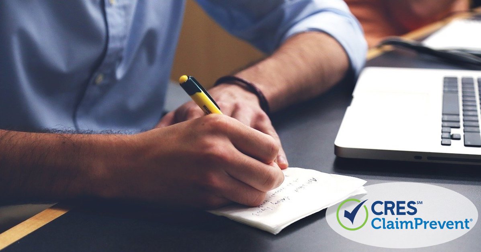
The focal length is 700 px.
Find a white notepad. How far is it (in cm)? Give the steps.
Position in the image: (295, 199)
Opposite edges: (210, 212), (364, 180)
Apparent size = √((364 − 210)² + (212 − 180)²) = 157 px
Actual size ≈ 13.4 cm
Depth = focal length × actual size / apparent size = 700 × 13.4 / 157 = 59.7 cm
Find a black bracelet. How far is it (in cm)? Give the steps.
Position in the image: (247, 87)
Opposite edges: (222, 76), (268, 103)
Apparent size = √((268 − 222)² + (103 − 76)²) = 53 px
Actual size ≈ 6.0 cm
Depth = focal length × actual size / apparent size = 700 × 6.0 / 53 = 79.2 cm
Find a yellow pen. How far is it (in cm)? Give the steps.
Position in the image: (199, 95)
Opposite edges: (181, 76), (221, 114)
Apparent size = √((221 − 181)² + (114 − 76)²) = 55 px
Actual size ≈ 4.8 cm
Depth = focal length × actual size / apparent size = 700 × 4.8 / 55 = 61.1 cm
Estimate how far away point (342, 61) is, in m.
0.880
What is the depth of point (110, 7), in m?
0.846
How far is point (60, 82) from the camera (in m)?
0.831
